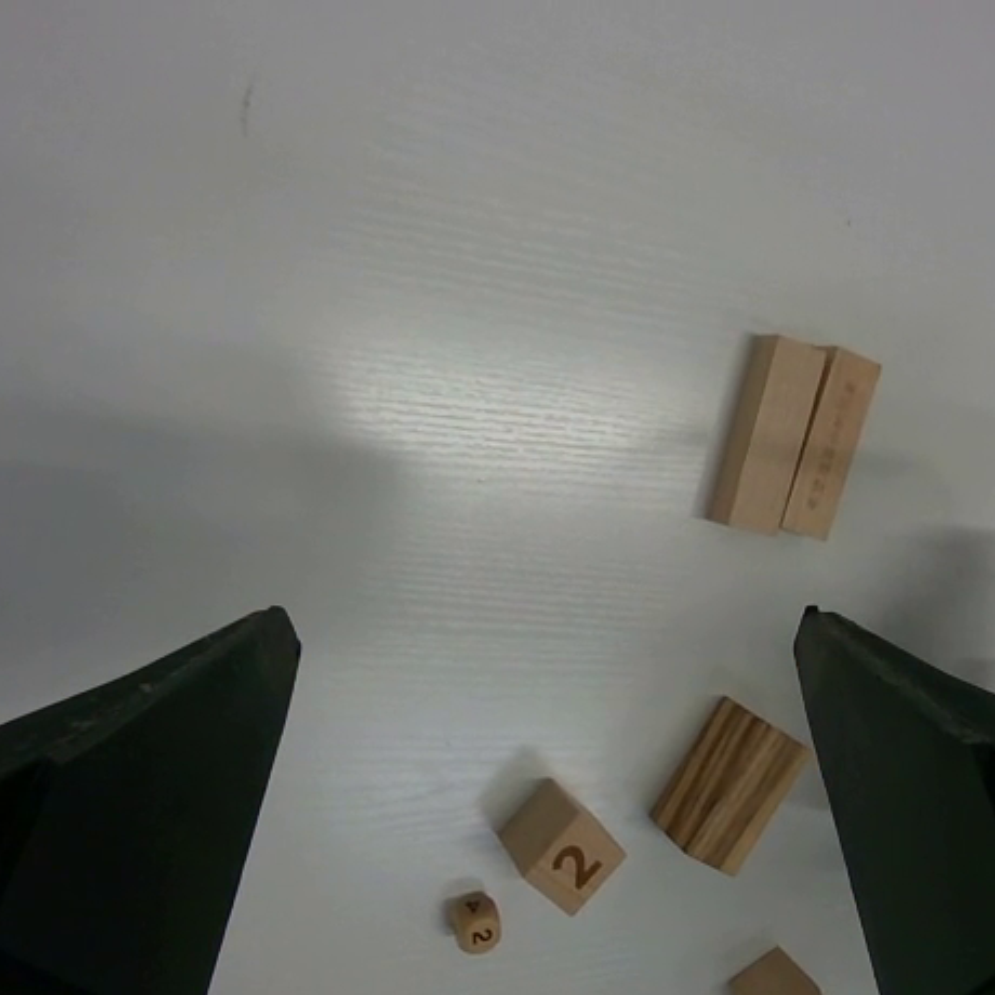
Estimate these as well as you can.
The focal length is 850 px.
If the camera panned left, would the dark-grained wood block at (740,766)'s distance from the centre of the view grow? yes
Between the dark-grained wood block at (740,766) and the lettered block at (559,844), which has the smaller pixel column number, counting from the image's left edge: the dark-grained wood block at (740,766) or the lettered block at (559,844)? the lettered block
